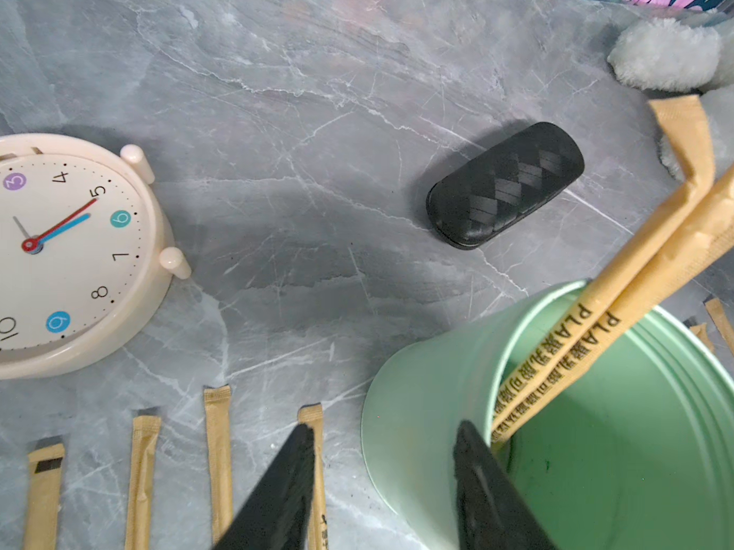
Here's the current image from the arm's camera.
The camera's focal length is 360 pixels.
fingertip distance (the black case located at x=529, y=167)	247 mm
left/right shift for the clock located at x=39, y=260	187 mm to the left
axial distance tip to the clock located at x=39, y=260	102 mm
